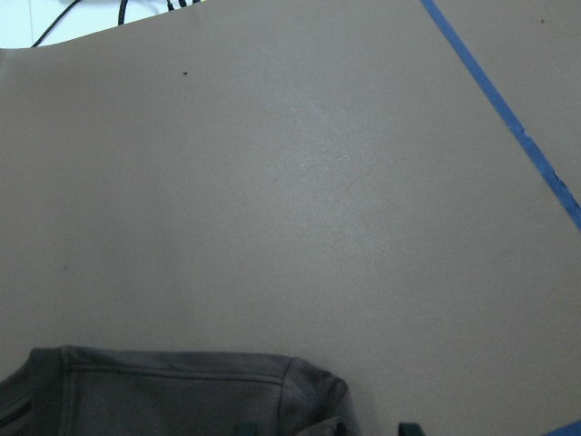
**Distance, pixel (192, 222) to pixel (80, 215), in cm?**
8.1

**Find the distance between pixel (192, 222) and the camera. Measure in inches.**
11.2

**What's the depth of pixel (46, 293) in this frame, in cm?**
26.9

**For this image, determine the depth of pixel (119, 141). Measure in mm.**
318

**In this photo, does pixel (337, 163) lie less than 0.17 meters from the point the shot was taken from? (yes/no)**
No.

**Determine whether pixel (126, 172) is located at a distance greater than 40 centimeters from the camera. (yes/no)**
No.

